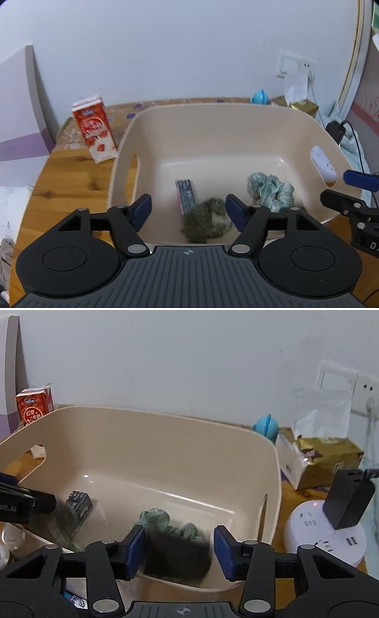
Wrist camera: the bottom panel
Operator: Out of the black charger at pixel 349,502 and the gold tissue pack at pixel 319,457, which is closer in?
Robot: The black charger
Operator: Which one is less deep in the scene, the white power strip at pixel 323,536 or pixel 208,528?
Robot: The white power strip at pixel 323,536
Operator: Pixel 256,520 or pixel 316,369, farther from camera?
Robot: Pixel 316,369
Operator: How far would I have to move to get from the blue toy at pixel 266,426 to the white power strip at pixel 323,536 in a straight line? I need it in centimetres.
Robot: 23.1 cm
